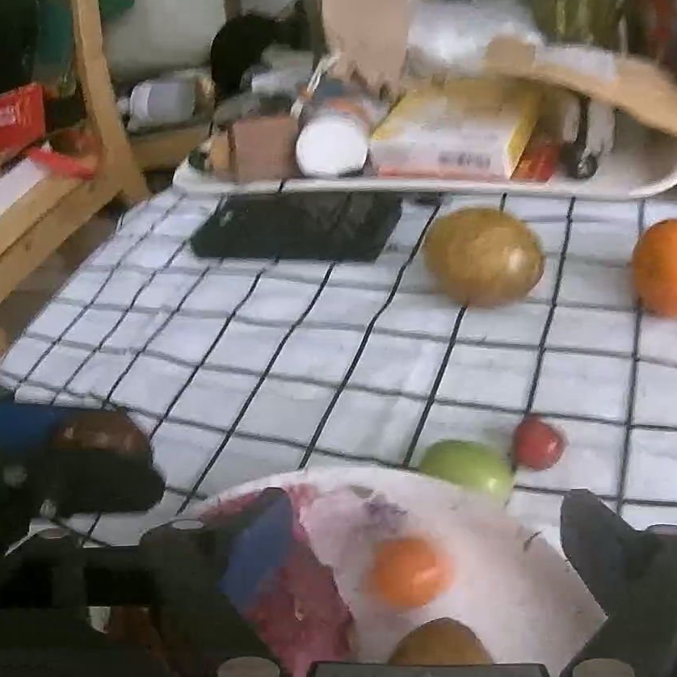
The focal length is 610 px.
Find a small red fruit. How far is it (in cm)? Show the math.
Position in the image: (539, 443)
Opposite edges: (511, 439), (564, 448)
Span in pixels = sqrt((564 - 511)**2 + (448 - 439)**2) = 54 px
True span ~ 2.3 cm
Distance from the camera = focal length * true span / span in pixels = 610 * 2.3 / 54 = 26.0 cm
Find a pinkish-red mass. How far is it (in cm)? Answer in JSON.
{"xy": [307, 600], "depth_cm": 15.7}
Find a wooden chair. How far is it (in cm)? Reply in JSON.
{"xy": [89, 59], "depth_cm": 70.9}
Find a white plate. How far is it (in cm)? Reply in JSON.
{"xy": [517, 560], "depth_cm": 19.6}
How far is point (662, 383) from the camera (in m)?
0.273
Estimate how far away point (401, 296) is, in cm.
34.8
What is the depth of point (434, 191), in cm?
42.2
